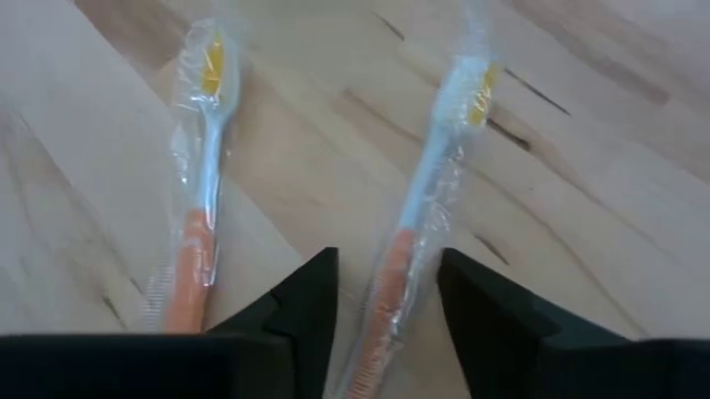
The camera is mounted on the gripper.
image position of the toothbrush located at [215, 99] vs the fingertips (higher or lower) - higher
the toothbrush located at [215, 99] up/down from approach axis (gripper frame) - 4 cm up
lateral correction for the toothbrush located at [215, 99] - 6 cm left
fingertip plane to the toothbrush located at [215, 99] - 4 cm
